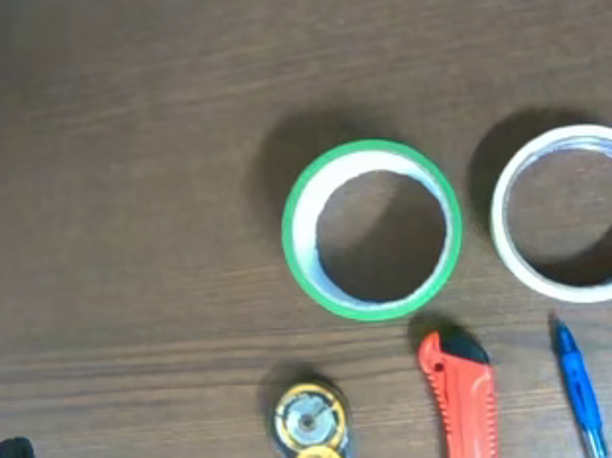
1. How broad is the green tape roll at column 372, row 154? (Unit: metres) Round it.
~0.09 metres
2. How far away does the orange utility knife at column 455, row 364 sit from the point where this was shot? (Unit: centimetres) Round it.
~34 centimetres
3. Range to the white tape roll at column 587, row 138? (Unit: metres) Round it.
~0.33 metres
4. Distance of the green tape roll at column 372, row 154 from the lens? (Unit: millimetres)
~322 millimetres
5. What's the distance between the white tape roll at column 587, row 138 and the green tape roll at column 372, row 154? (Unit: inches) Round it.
~4 inches
